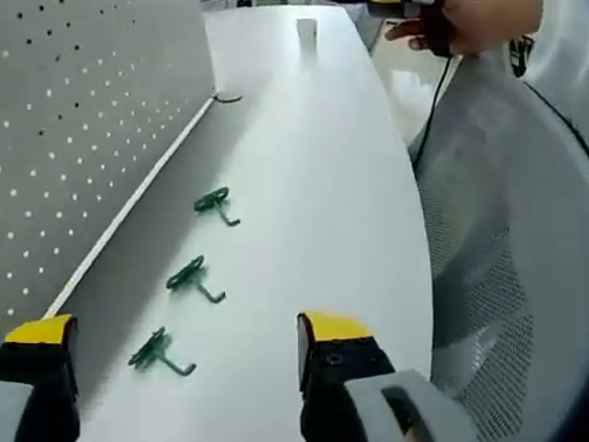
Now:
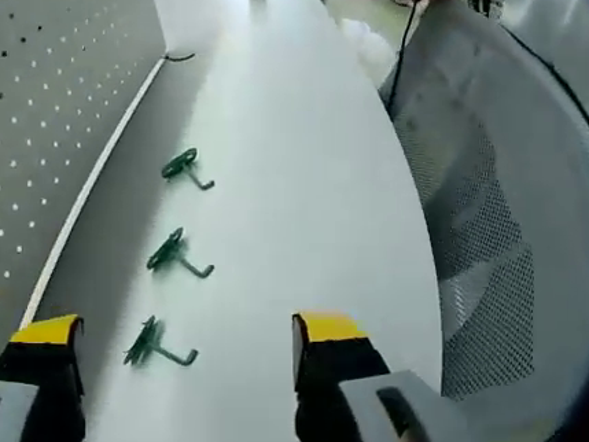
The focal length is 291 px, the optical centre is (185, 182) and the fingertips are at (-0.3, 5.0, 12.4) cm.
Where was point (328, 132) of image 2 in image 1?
[353, 182]
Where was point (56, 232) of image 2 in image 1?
[79, 261]
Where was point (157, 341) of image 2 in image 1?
[163, 350]
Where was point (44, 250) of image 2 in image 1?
[65, 275]
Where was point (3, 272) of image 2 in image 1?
[22, 288]
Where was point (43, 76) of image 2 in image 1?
[97, 106]
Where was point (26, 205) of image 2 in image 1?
[53, 233]
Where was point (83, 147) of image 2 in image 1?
[116, 185]
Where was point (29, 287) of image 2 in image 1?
[45, 305]
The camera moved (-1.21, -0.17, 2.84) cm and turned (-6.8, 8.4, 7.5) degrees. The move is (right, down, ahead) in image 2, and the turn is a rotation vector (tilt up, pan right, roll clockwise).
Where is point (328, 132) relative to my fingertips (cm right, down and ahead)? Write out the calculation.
Match in image 1: (353, 182)
Lens distortion: too large to triangulate
Estimated depth ≈ 30.0 cm
Right of the camera ≈ 16.4 cm
Down from the camera ≈ -5.7 cm
From the fingertips = (right, down, depth) − fingertips = (16.4, -5.7, 30.0) − (-0.3, 5.0, 12.4) = (16.7, -10.7, 17.6) cm
Is that point where the fingertips would close? no
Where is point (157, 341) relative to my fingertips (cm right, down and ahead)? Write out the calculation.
Match in image 1: (163, 350)
Lens distortion: too large to triangulate
Estimated depth ≈ 19.6 cm
Right of the camera ≈ -2.1 cm
Down from the camera ≈ 12.0 cm
From the fingertips = (right, down, depth) − fingertips = (-2.1, 12.0, 19.6) − (-0.3, 5.0, 12.4) = (-1.8, 7.0, 7.2) cm
Is that point where the fingertips would close? no
